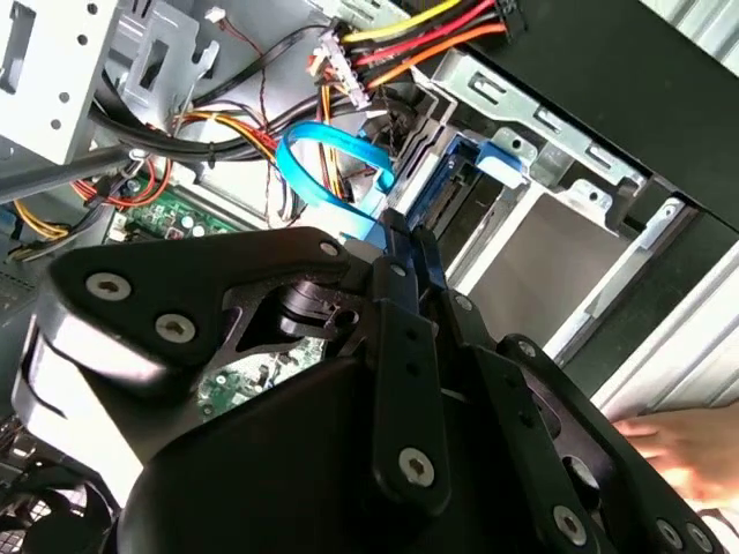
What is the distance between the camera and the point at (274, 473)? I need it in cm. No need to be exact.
About 6 centimetres.
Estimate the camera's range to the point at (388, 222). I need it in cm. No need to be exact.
About 16 centimetres.
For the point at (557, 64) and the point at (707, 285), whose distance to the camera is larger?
The point at (707, 285).
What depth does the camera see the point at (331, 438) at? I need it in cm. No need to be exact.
About 7 centimetres.
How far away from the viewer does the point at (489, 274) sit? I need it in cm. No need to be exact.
About 32 centimetres.
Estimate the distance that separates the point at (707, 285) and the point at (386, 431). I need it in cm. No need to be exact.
About 39 centimetres.
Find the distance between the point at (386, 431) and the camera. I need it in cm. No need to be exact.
About 7 centimetres.
